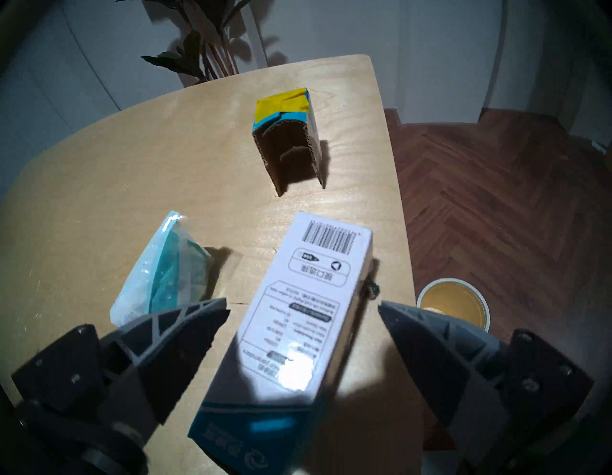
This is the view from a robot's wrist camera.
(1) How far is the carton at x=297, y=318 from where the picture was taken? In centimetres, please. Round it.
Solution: about 10 centimetres
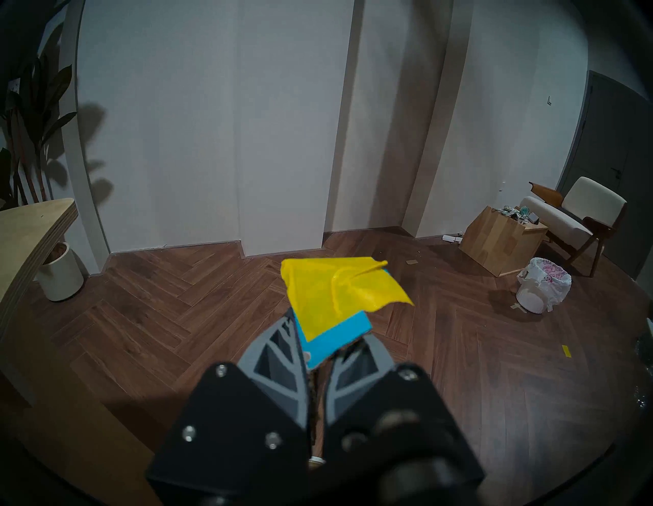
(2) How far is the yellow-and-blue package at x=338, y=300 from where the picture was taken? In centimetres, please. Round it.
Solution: about 10 centimetres
